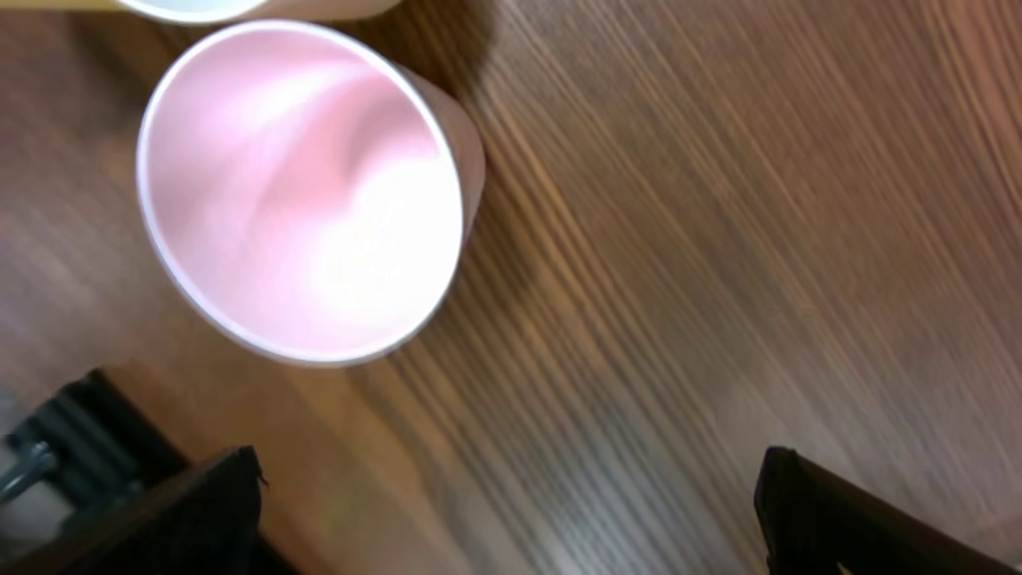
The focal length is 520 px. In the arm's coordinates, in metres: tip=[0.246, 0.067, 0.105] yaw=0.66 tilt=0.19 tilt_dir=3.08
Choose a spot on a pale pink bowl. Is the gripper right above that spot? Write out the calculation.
Pale pink bowl: pixel (310, 160)
Spot straight below the gripper: (552, 281)
Offset right in the image ≈ -0.085 m
Offset up in the image ≈ 0.046 m
Image right, in the arm's axes = (cos(yaw), sin(yaw)) = (cos(0.66), sin(0.66)) = (0.790, 0.613)
Image up, in the arm's axes = (-sin(yaw), cos(yaw)) = (-0.613, 0.790)
Move = offset right · image right + offset up · image up = -0.085 · (0.790, 0.613) + 0.046 · (-0.613, 0.790) = (-0.095, -0.016) m
Goal = tip + move = (0.246, 0.067) + (-0.095, -0.016) = (0.151, 0.051) m
Length of the move = √((-0.095)² + (-0.016)²) = 0.096 m
Lined up (within 0.02 m)? 0.096 ≥ 0.02, so no
